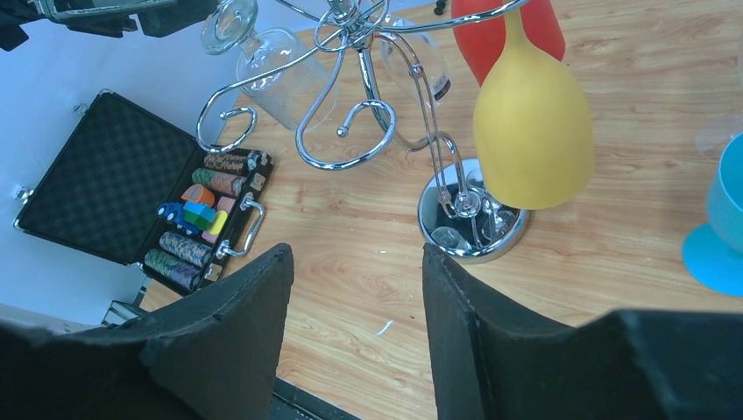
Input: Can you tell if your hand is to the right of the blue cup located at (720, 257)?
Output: Nope.
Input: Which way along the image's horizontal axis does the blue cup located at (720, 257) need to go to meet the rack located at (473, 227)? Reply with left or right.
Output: Left.
